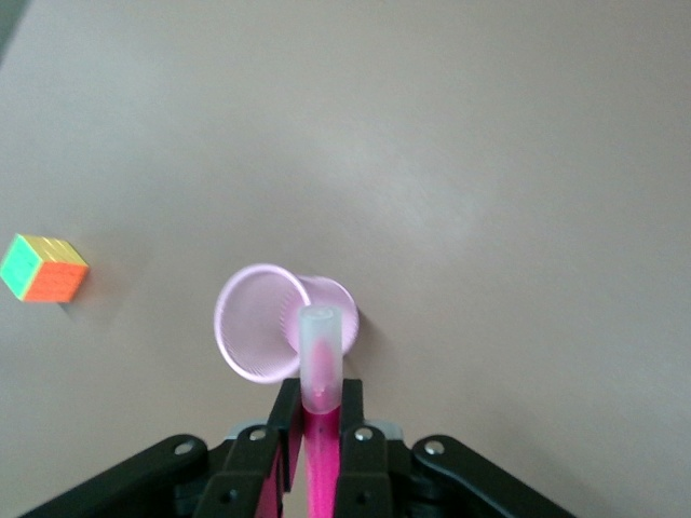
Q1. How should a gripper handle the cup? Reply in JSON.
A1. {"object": "cup", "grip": "gentle", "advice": "Hold it by the sides and avoid squeezing hard."}

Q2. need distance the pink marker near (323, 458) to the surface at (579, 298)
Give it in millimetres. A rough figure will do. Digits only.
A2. 260

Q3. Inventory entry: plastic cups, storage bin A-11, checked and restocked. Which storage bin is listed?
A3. Bin A-11

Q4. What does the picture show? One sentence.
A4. A black gripper holds a bright pink marker-like object with a translucent cap near a light pinkish-purple cup, with a colourful cube off to the left on a plain grey surface.

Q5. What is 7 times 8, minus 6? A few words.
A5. It equals 50

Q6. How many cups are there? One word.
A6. One

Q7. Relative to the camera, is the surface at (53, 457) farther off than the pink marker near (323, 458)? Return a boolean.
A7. True

